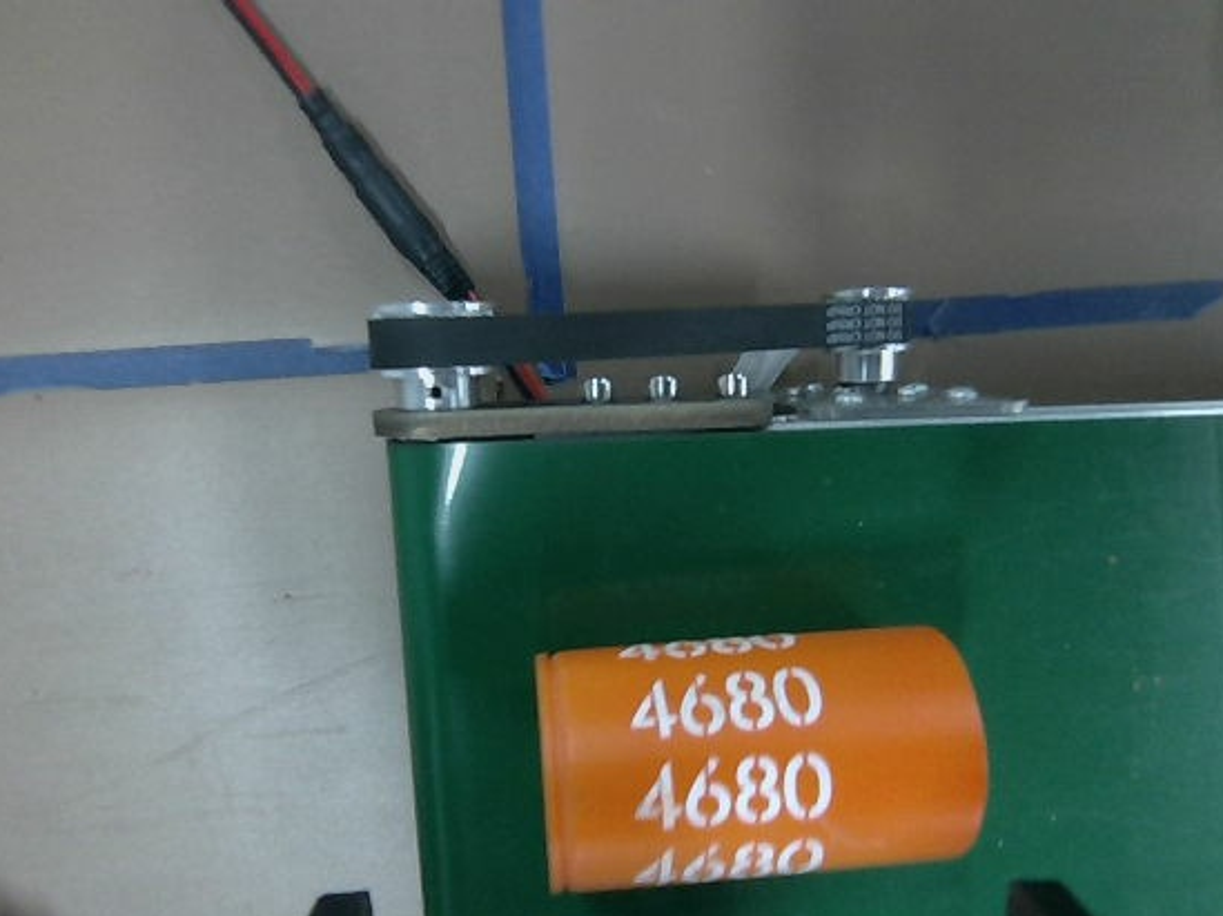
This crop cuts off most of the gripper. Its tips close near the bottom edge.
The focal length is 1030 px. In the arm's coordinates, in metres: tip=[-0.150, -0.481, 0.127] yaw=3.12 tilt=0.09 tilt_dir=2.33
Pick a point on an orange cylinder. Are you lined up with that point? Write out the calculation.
Orange cylinder: at (756, 756)
Spot straight below the gripper: (661, 833)
Error right in the image ≈ 0.018 m
Error up in the image ≈ 0.013 m
Image right, in the arm's axes = (cos(yaw), sin(yaw)) = (cos(3.12), sin(3.12)) = (-1.000, 0.022)
Image up, in the arm's axes = (-sin(yaw), cos(yaw)) = (-0.022, -1.000)
Move = error right * image right + error up * image up = 0.018 * (-1.000, 0.022) + 0.013 * (-0.022, -1.000) = (-0.018, -0.013) m
Goal = tip + move = (-0.150, -0.481) + (-0.018, -0.013) = (-0.168, -0.494) m
Length of the move = sqrt((-0.018)^2 + (-0.013)^2) = 0.022 m
Lined up (within 0.02 m)? 0.022 >= 0.02, so no
